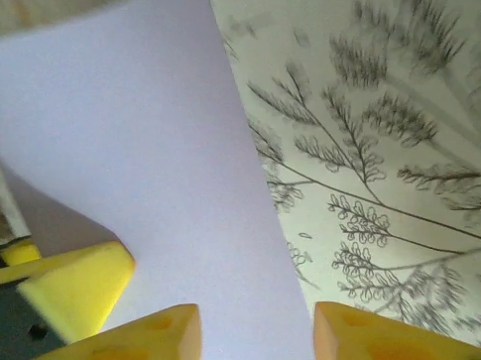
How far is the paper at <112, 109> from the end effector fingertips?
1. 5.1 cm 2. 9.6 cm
2
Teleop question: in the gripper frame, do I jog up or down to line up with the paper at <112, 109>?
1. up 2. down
1
